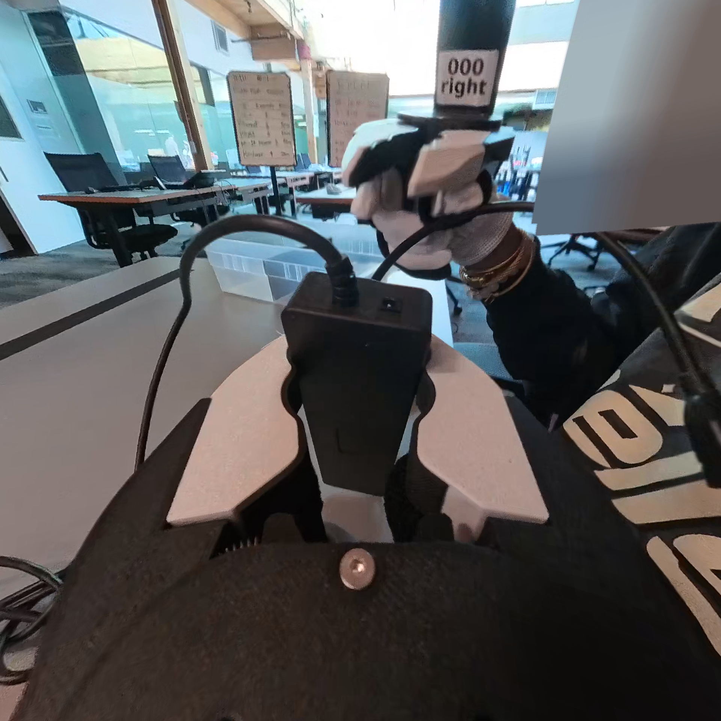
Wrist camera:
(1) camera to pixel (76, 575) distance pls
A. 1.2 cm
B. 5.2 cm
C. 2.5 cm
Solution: B.
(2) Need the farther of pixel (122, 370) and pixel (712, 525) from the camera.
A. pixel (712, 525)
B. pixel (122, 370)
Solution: B.
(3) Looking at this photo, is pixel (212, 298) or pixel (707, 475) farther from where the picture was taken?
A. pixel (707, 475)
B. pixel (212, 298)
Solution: B.
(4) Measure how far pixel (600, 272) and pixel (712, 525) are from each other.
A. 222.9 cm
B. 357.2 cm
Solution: B.
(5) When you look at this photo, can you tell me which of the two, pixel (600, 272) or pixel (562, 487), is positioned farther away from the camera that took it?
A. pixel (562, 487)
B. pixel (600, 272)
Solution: B.
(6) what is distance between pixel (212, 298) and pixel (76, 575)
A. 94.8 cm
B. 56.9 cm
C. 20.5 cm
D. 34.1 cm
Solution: B.
